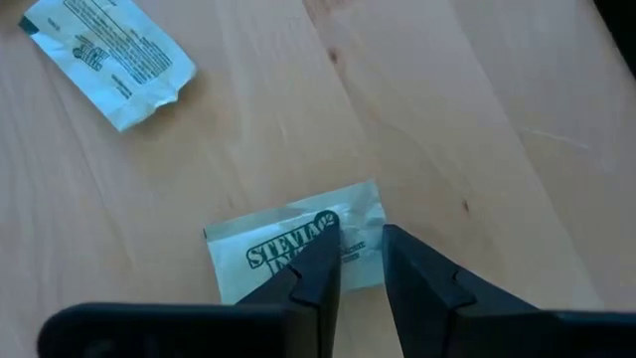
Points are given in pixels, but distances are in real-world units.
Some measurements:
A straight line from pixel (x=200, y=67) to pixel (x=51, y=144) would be 6.0 centimetres long.
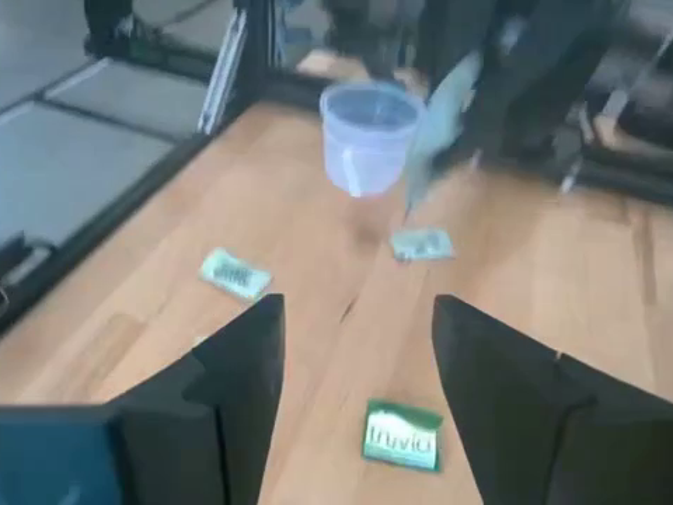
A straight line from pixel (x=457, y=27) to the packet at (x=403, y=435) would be 24.4 centimetres long.
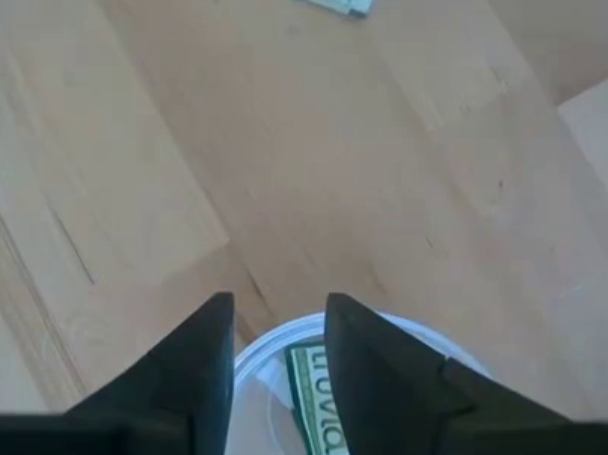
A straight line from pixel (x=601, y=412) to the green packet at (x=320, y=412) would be 11.4 centimetres long.
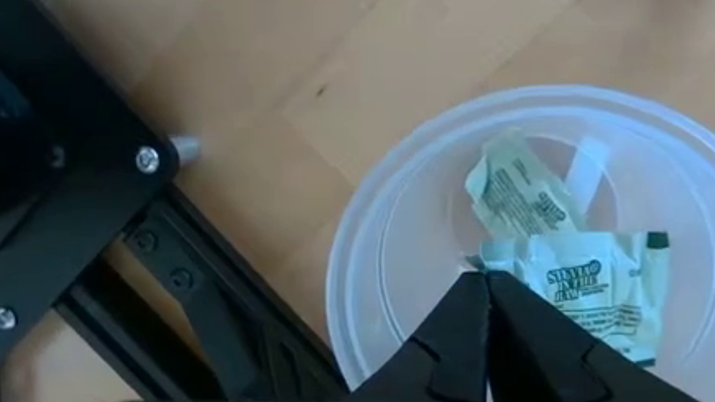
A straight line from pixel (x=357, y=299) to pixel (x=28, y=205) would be 15.5 centimetres long.
